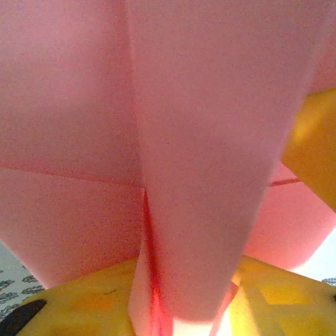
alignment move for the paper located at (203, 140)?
Shift it 0.4 centimetres to the right and 4.3 centimetres up.

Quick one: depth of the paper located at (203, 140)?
Roughly 8.3 centimetres.

